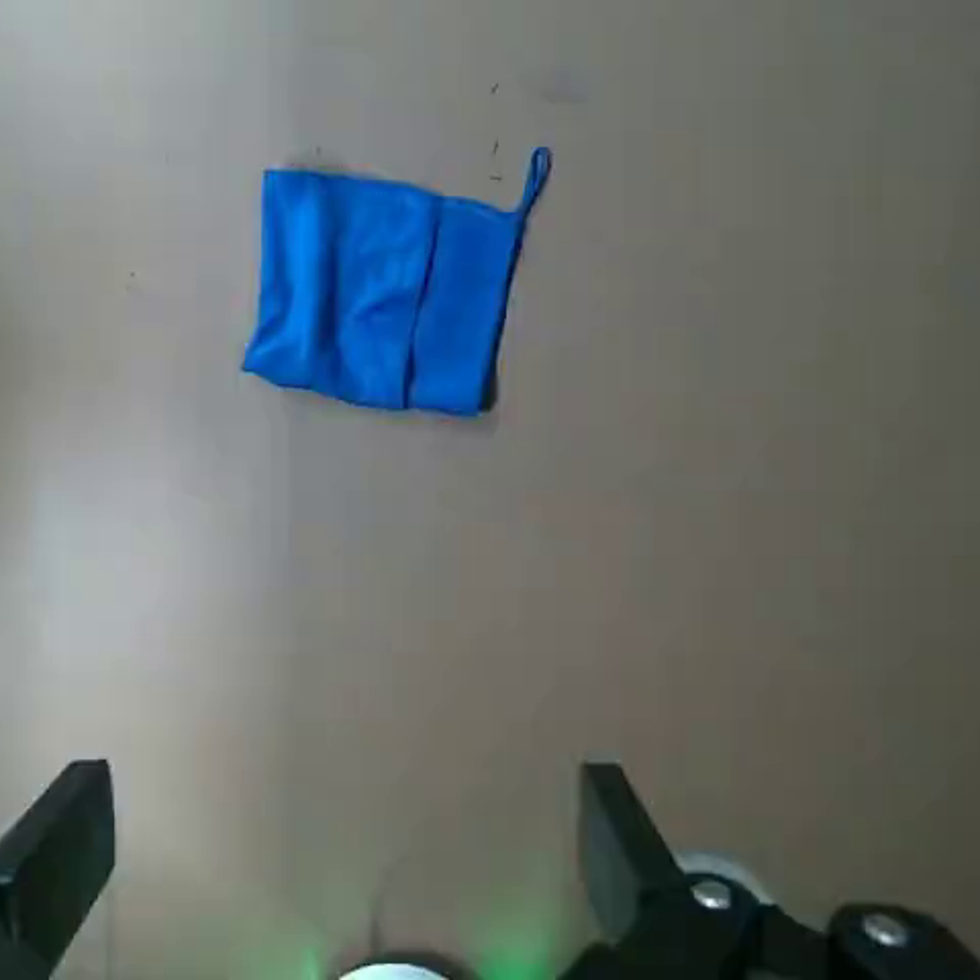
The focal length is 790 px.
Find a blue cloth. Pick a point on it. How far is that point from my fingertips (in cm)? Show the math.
Where the fingertips would meet: at (351, 770), depth ~ 15.6 cm
Blue cloth: at (384, 276), depth ~ 54.0 cm
Ahead = object depth - fingertip depth = 54.0 - 15.6 = 38.4 cm
Right of the fingertips ~ 0.2 cm
Down from the fingertips ~ -20.3 cm
Straight-line distance = sqrt(ahead**2 + right**2 + down**2) = sqrt(38.4**2 + 0.2**2 + (-20.3)**2) = 43.4 cm
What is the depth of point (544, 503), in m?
0.575
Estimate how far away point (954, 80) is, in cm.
51.2
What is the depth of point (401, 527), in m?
0.582
